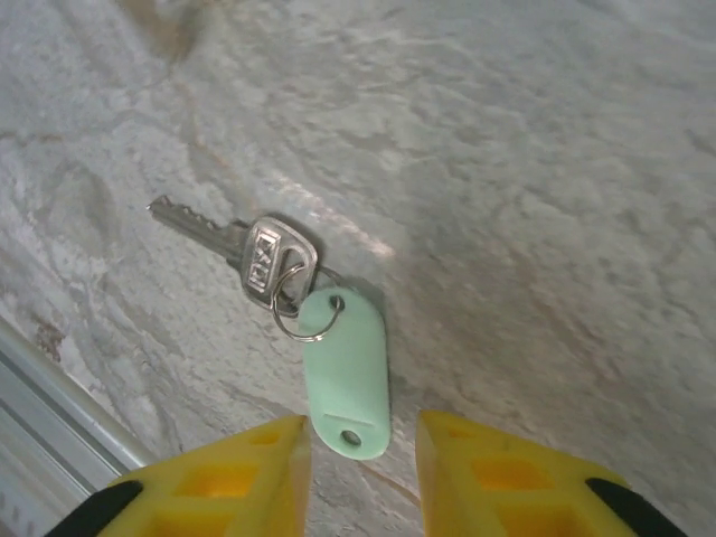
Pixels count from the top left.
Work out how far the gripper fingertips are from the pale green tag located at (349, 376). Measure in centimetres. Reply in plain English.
The straight-line distance between the gripper tips and the pale green tag located at (349, 376) is 1.4 centimetres.
